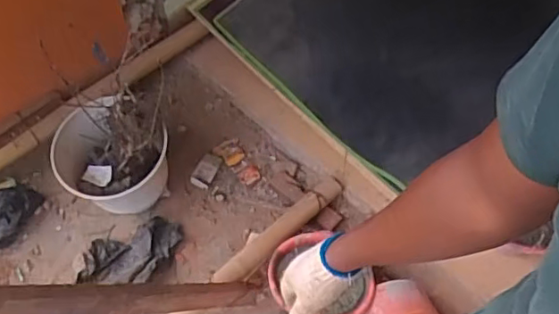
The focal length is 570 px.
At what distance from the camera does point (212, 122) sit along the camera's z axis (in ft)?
5.688

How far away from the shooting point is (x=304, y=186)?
163.4cm

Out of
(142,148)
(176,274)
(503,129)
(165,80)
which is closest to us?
(503,129)

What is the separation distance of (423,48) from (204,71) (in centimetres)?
70.5

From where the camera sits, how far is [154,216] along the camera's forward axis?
1.583 meters

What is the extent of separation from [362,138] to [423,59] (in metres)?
0.383

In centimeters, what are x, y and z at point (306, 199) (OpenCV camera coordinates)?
(7.5, 11.6, 155.5)

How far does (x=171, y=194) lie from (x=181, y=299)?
20.58 inches

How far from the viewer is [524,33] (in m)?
1.861

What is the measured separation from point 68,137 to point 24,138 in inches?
4.63

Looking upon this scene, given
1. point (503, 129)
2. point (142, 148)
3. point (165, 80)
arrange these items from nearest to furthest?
point (503, 129) → point (142, 148) → point (165, 80)

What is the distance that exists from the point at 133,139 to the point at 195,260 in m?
0.398

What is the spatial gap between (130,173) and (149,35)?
0.443m

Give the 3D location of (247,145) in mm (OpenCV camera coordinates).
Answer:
(-95, -33, 1699)

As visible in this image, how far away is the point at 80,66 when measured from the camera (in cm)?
129.0

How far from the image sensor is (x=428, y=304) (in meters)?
1.354

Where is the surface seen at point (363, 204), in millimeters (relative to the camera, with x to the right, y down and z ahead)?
(236, 134, 1587)

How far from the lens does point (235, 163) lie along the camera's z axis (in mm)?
1676

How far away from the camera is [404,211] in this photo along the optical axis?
596 mm

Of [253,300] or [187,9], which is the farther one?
[187,9]

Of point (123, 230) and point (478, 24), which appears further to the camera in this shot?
point (478, 24)

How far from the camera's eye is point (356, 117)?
5.483ft
